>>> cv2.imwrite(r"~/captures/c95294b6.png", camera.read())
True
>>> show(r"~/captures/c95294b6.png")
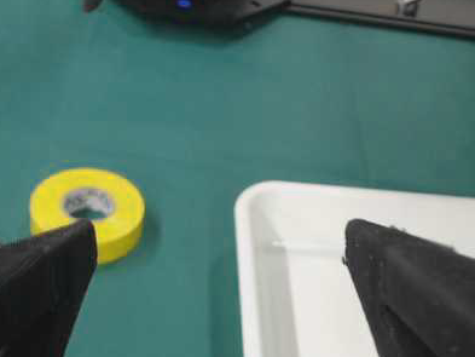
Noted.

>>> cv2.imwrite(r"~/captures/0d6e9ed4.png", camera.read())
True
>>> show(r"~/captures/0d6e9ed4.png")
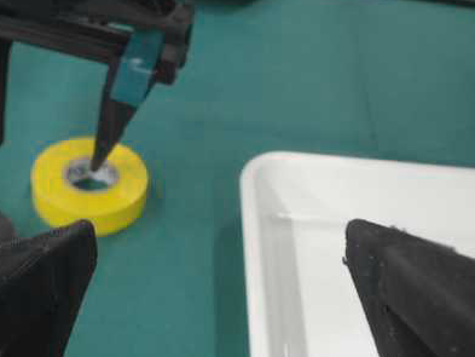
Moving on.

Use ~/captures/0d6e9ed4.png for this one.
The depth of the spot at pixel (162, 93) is 60.1 cm.
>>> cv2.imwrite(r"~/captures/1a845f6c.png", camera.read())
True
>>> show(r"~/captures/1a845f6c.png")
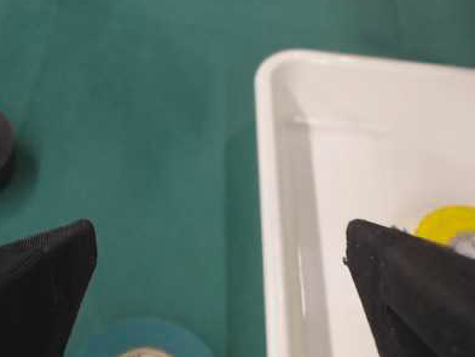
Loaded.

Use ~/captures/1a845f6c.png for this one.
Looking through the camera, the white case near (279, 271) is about 36.6 cm away.
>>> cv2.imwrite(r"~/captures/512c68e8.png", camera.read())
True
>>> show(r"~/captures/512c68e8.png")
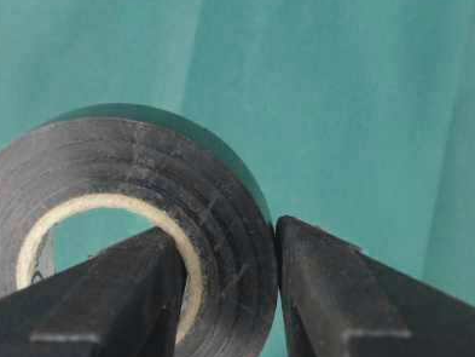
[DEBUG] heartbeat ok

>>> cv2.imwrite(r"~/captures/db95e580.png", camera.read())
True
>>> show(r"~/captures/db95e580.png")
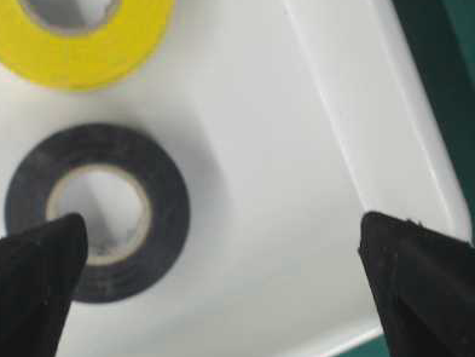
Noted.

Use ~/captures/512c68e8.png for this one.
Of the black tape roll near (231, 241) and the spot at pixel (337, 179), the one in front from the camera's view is the black tape roll near (231, 241).
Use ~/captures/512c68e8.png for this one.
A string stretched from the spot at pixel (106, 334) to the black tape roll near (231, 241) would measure 4.9 cm.
